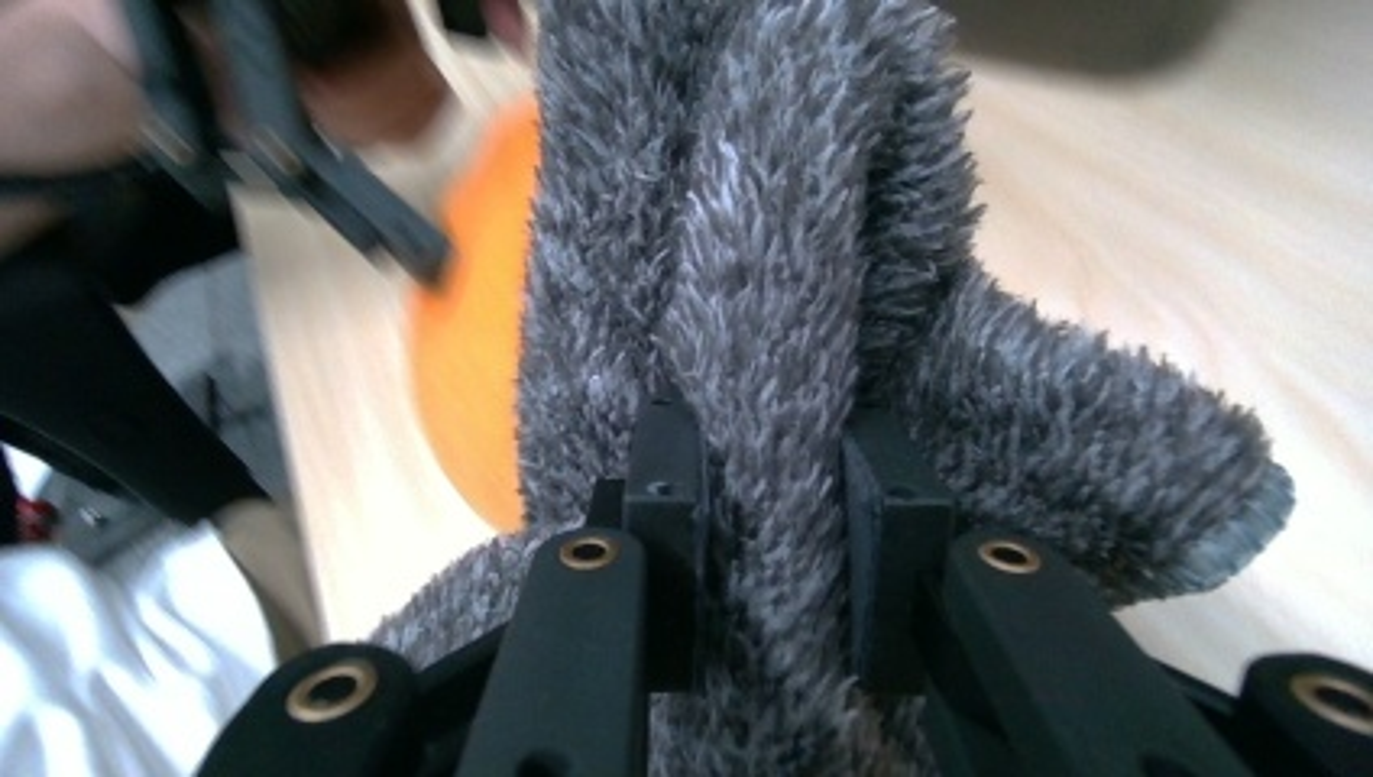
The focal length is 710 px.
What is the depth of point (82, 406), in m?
0.409
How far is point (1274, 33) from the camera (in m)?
0.240
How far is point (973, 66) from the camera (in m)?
0.272
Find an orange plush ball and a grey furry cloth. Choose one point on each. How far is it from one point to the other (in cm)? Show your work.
Orange plush ball: at (477, 341), depth ~ 14.9 cm
Grey furry cloth: at (762, 244), depth ~ 8.0 cm
Difference in the image plane ~ 5.3 cm
Depth difference = 14.9 - 8.0 = 6.9 cm
Total distance = sqrt(difference in the image plane**2 + depth difference**2) = sqrt(5.3**2 + 6.9**2) = 8.7 cm
